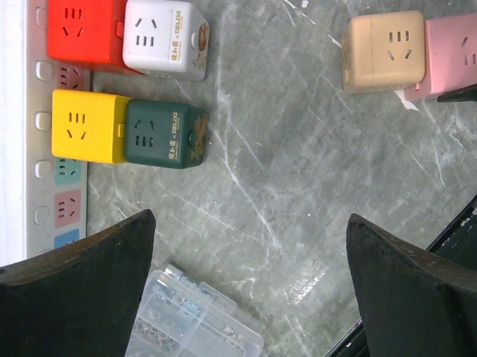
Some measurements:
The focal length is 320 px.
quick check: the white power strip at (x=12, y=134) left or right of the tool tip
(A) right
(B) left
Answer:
B
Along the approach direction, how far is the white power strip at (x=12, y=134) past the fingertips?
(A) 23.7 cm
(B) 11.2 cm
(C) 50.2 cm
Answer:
B
